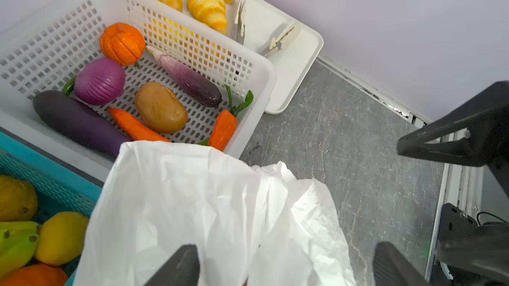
State the lateral offset of the purple onion near <100, 80> with respect to the gripper tips.

Approximately 0.272 m to the left.

Give the depth of the purple onion near <100, 80> relative to the camera.

I'd say 0.376 m.

